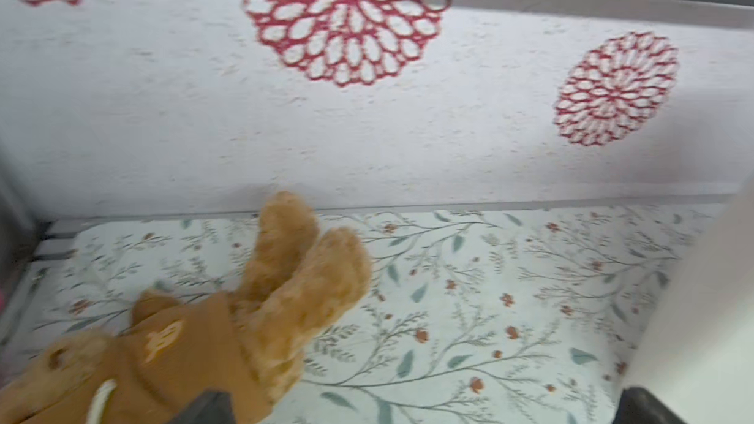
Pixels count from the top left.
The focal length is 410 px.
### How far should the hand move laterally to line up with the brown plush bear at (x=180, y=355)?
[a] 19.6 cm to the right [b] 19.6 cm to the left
b

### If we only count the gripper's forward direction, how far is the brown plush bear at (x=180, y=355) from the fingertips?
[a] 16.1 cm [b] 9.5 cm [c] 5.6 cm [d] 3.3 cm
a

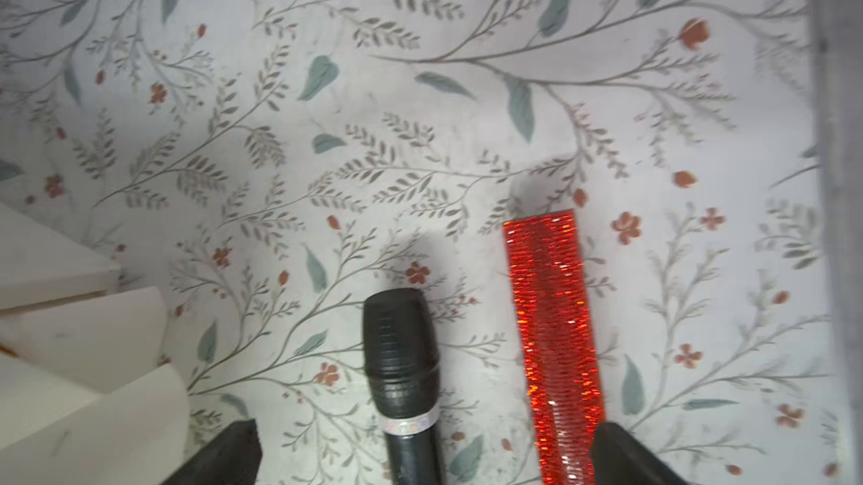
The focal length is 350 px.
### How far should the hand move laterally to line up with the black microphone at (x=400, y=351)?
1.5 cm to the left

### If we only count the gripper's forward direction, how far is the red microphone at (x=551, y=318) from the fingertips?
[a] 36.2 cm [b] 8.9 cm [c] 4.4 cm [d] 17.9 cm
b

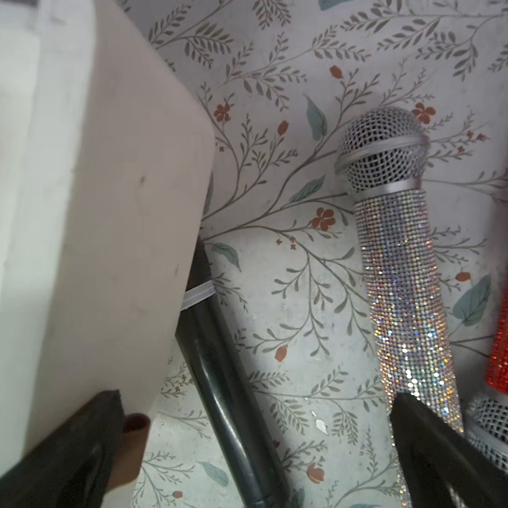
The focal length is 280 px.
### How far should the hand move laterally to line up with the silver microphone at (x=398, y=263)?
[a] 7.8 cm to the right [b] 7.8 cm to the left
a

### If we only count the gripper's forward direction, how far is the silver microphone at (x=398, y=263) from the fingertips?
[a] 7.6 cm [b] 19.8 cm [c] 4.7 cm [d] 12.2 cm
a

